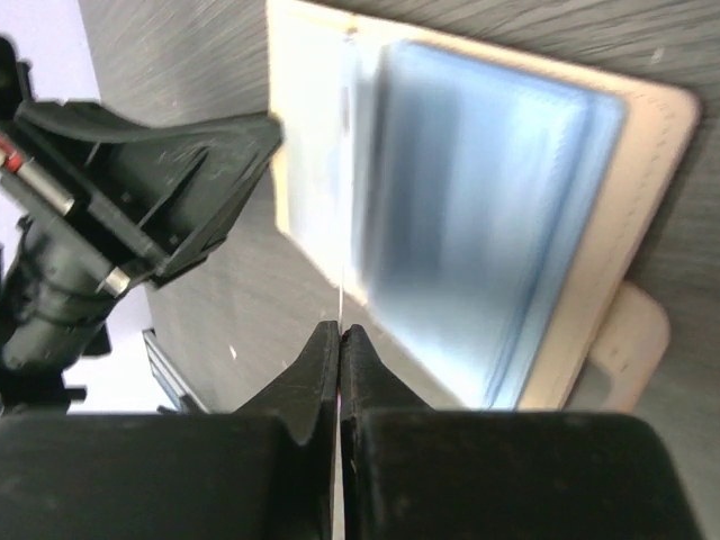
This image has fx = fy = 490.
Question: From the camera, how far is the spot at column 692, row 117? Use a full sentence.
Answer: Seen from the camera, the spot at column 692, row 117 lies at a depth of 3.5 inches.

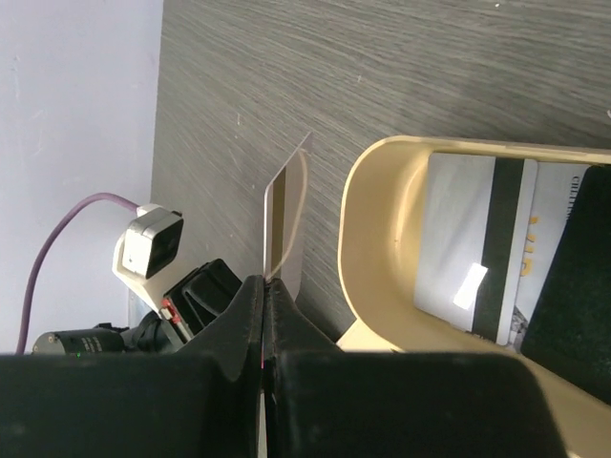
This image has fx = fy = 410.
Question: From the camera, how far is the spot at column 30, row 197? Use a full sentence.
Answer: Seen from the camera, the spot at column 30, row 197 lies at a depth of 24.1 inches.

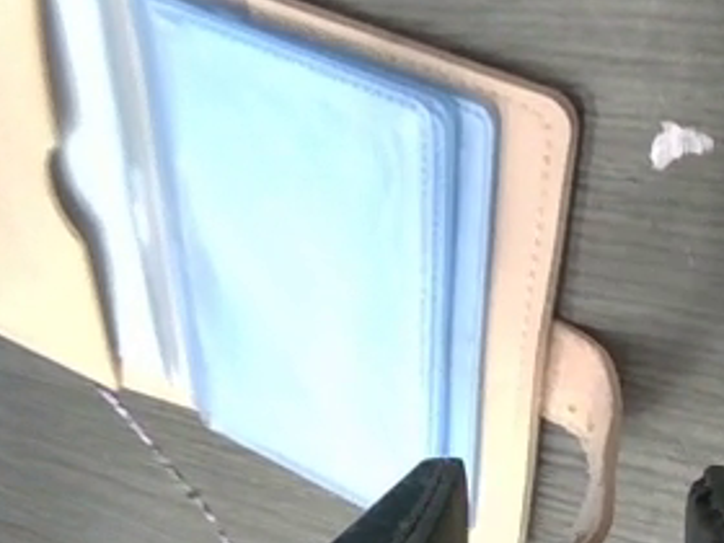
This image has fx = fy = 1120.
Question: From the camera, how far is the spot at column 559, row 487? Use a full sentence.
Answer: Seen from the camera, the spot at column 559, row 487 lies at a depth of 8.0 inches.

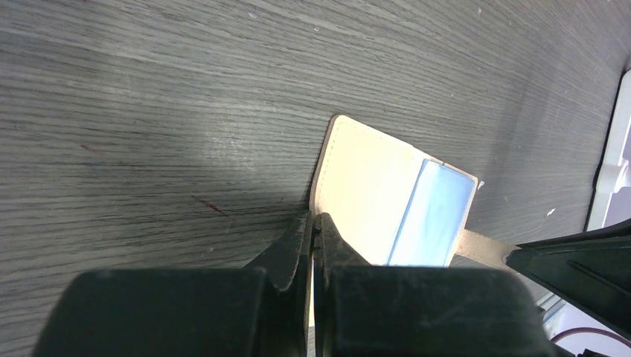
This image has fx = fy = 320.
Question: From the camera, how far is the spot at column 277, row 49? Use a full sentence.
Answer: Seen from the camera, the spot at column 277, row 49 lies at a depth of 4.6 inches.

